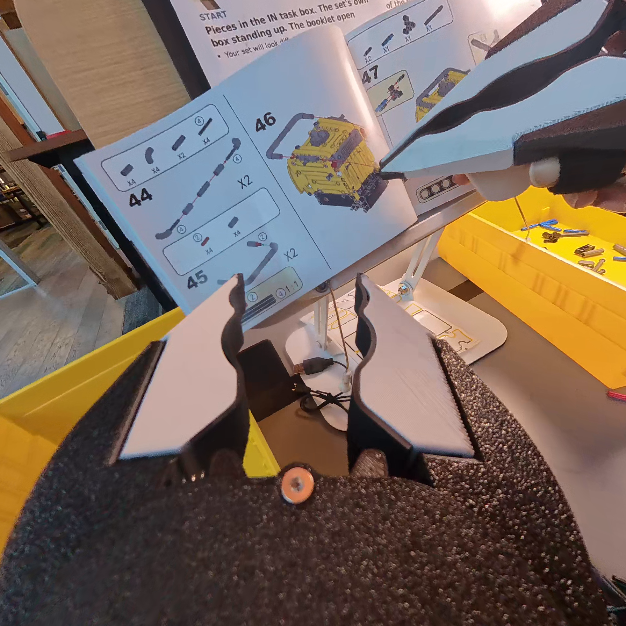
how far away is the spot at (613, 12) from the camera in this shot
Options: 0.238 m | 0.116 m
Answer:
0.116 m
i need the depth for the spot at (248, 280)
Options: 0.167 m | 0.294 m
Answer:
0.167 m
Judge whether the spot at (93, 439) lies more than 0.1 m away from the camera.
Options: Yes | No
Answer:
No
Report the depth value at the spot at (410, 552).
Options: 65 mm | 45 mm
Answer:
45 mm
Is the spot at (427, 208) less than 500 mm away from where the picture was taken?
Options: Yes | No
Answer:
Yes
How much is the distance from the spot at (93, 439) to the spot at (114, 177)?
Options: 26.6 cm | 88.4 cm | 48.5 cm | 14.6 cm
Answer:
14.6 cm
